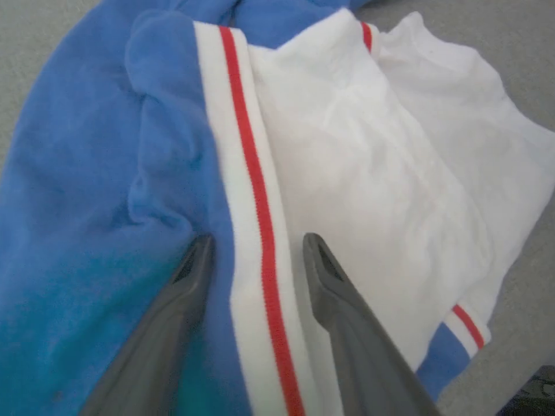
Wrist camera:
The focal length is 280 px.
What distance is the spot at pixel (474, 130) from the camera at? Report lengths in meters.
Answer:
0.160
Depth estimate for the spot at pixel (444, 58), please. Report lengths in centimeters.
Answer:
16.4
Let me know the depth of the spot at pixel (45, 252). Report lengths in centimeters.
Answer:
8.8
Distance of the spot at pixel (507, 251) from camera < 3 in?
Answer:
No
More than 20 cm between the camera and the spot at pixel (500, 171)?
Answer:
No
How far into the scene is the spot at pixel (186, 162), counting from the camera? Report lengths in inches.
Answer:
4.1
